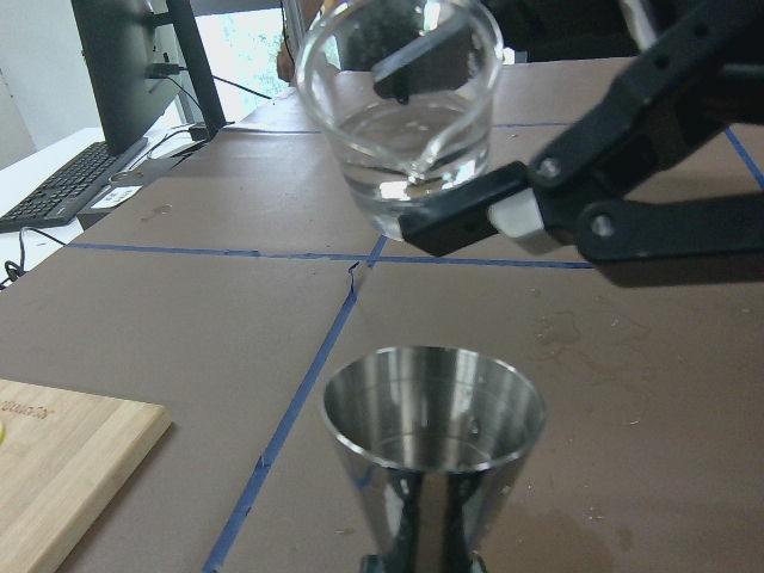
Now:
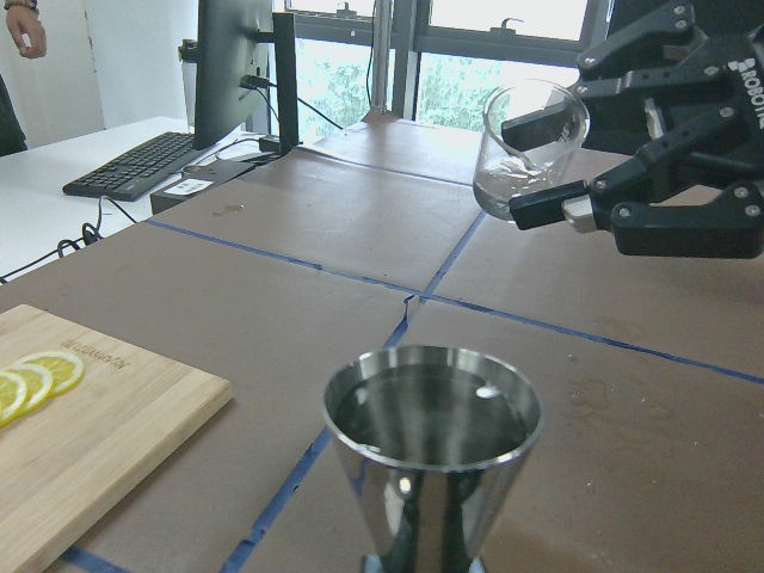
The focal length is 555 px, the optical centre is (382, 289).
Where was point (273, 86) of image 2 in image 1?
[185, 70]
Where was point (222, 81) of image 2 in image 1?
[121, 78]
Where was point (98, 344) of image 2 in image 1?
[18, 396]
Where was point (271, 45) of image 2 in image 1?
[171, 27]
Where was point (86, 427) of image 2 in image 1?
[9, 495]
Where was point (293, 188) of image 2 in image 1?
[223, 173]
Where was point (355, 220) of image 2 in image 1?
[290, 193]
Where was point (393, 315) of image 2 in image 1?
[339, 289]
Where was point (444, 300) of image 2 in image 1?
[393, 259]
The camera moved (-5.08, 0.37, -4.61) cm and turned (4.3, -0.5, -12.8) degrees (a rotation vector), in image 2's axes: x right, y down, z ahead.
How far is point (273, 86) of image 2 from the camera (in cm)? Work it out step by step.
In image 1: (185, 70)
Lens distortion: small
Without the rotation = (185, 70) rotated by (-4.3, 0.5, 12.8) degrees = (243, 81)
Disparity in x = 243 - 273 = -30 px
Pixels from centre = 243 - 382 = -139 px
Depth = (focal length * move right - pixels from centre * move ahead) / disparity = (555 * (-5.08) - (-139) * (-4.61)) / (-30) = (-2819.4 - 640.79) / (-30) = -3460.19 / (-30) = 115.3 cm
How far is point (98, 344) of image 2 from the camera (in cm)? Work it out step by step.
In image 1: (18, 396)
Lens distortion: small
Without the rotation = (18, 396) rotated by (-4.3, 0.5, 12.8) degrees = (1, 355)
Disparity in x = 1 - 98 = -97 px
Pixels from centre = 1 - 382 = -381 px
Depth = (focal length * move right - pixels from centre * move ahead) / disparity = (555 * (-5.08) - (-381) * (-4.61)) / (-97) = (-2819.4 - 1756.41) / (-97) = -4575.81 / (-97) = 47.2 cm
